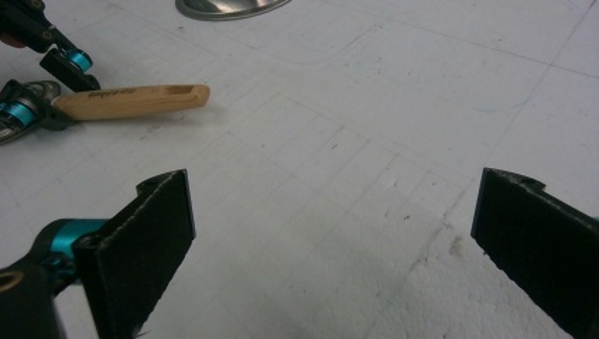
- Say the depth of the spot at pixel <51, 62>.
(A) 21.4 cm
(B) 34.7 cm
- A
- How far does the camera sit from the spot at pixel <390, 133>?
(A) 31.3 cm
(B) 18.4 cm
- B
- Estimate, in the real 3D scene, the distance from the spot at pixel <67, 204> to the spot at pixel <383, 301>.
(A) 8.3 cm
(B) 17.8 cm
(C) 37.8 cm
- B
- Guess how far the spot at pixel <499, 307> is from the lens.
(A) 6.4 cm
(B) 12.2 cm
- B
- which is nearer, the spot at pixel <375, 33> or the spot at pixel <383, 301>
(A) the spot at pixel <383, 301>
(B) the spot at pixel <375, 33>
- A
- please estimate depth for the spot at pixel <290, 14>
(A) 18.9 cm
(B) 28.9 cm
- B
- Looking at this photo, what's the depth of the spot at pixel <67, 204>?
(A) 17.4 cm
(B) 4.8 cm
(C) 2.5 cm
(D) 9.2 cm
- A
